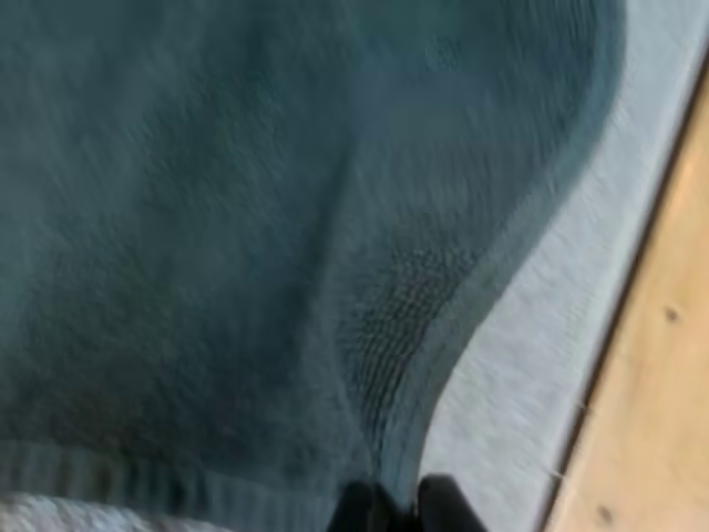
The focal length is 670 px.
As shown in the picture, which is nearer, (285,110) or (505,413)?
(285,110)

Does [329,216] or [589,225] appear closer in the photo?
[329,216]

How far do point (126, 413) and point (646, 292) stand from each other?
167mm

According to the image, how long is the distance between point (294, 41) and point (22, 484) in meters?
0.10

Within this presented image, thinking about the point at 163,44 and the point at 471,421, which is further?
the point at 471,421

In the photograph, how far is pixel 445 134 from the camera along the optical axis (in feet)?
0.44

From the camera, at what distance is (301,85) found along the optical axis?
0.14m

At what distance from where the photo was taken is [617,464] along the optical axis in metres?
0.21

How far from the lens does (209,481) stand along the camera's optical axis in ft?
0.41

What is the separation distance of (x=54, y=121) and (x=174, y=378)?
2.06 inches

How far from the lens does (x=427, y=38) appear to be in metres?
0.14

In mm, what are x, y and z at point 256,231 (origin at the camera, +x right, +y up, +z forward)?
(-22, 9, 131)

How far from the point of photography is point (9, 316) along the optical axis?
122mm

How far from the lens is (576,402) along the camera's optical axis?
0.21 meters

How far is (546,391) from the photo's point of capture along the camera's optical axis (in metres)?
0.21

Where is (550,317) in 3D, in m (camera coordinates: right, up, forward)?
(0.057, -0.012, 0.213)

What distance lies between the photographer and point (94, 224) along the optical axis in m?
0.13

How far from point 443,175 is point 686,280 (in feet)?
0.43

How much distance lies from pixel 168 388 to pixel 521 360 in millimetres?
119

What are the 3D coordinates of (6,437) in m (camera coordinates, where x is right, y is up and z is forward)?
(-0.064, -0.028, 0.120)

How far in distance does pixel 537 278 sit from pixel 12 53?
0.15 metres
